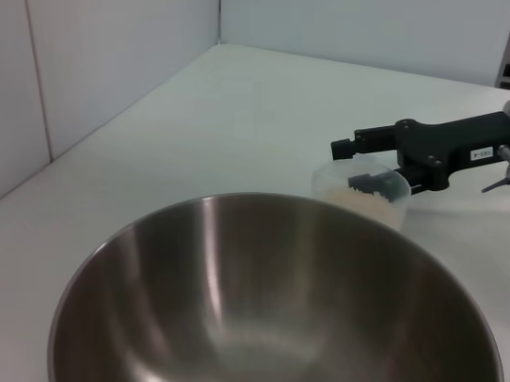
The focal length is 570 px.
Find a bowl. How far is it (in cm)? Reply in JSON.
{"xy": [280, 296], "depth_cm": 39.6}
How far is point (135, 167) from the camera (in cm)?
58.1
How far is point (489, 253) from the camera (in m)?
0.477
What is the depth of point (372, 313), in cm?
36.4
